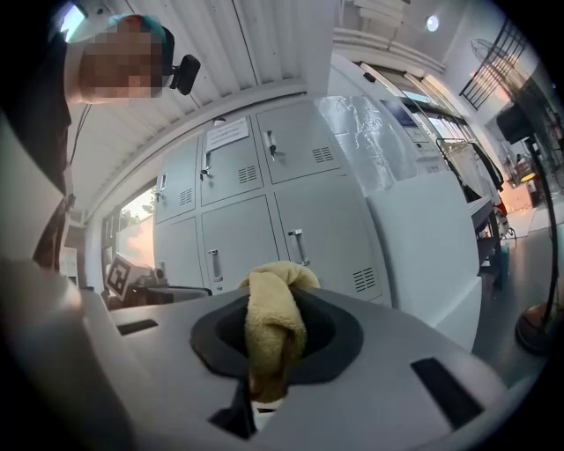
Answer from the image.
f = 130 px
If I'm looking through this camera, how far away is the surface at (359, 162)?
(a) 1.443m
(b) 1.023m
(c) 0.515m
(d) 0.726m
c

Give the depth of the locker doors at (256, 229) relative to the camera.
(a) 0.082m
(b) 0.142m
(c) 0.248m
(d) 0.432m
d

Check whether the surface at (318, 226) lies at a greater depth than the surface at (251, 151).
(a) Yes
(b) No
b

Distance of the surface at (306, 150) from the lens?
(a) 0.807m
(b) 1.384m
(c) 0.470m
c

